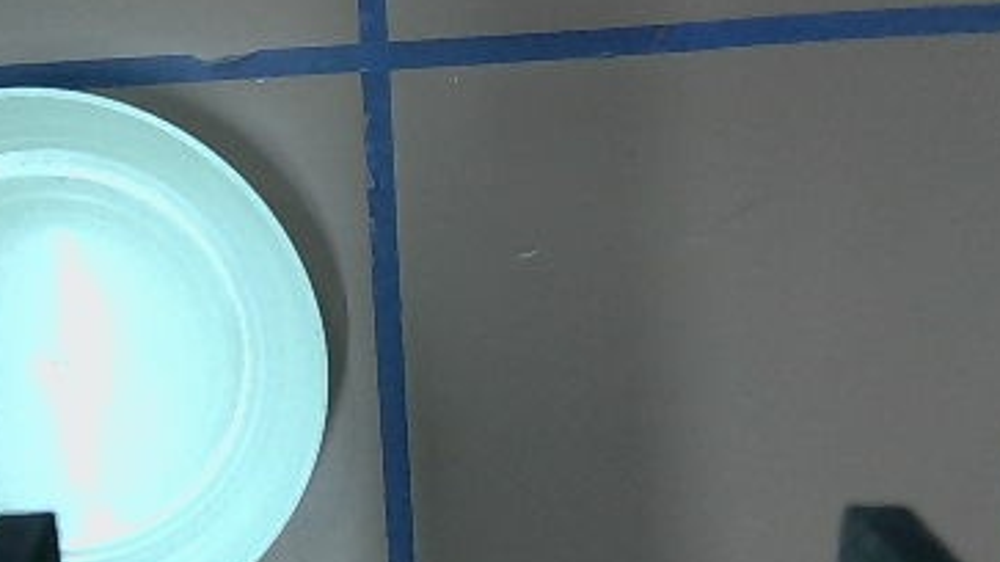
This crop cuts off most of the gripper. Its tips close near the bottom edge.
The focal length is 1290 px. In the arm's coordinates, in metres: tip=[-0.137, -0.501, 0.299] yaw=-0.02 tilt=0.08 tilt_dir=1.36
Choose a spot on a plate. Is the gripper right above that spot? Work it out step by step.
Plate: pixel (31, 298)
Where the gripper would land: (395, 223)
Offset right in the picture ~ -0.130 m
Offset up in the picture ~ -0.026 m
Picture right, in the arm's axes = (cos(yaw), sin(yaw)) = (cos(-0.02), sin(-0.02)) = (1.000, -0.020)
Picture up, in the arm's axes = (-sin(yaw), cos(yaw)) = (0.020, 1.000)
Move = offset right * picture right + offset up * picture up = -0.130 * (1.000, -0.020) + (-0.026) * (0.020, 1.000) = (-0.131, -0.023) m
Target = tip + move = (-0.137, -0.501) + (-0.131, -0.023) = (-0.268, -0.524) m
Distance to move = sqrt((-0.131)**2 + (-0.023)**2) = 0.133 m
Lined up (within 0.02 m)? 0.133 >= 0.02, so no
